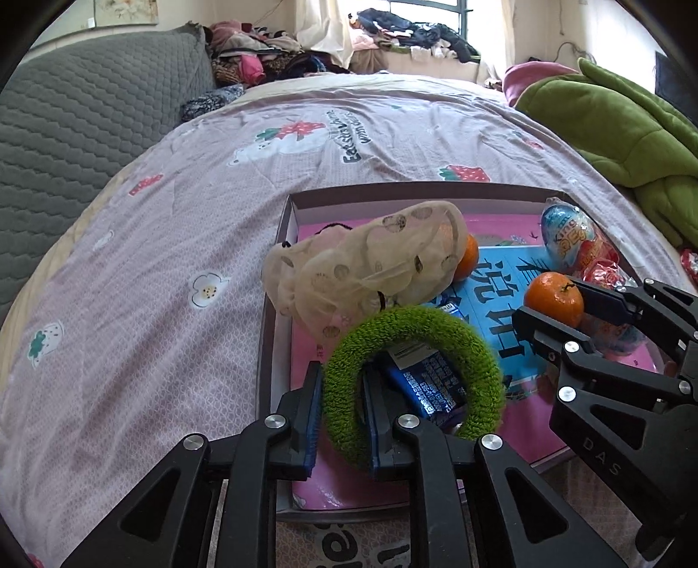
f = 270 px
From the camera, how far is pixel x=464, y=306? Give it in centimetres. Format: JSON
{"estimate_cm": 16.3}

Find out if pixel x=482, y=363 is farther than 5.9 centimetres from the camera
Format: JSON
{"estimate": true}

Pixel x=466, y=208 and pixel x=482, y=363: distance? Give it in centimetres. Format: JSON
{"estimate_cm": 18.1}

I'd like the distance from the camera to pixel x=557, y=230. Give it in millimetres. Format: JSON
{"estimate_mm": 157}

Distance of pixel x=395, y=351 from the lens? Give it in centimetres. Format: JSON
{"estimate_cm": 12.0}

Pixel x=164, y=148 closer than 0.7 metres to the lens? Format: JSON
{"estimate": true}

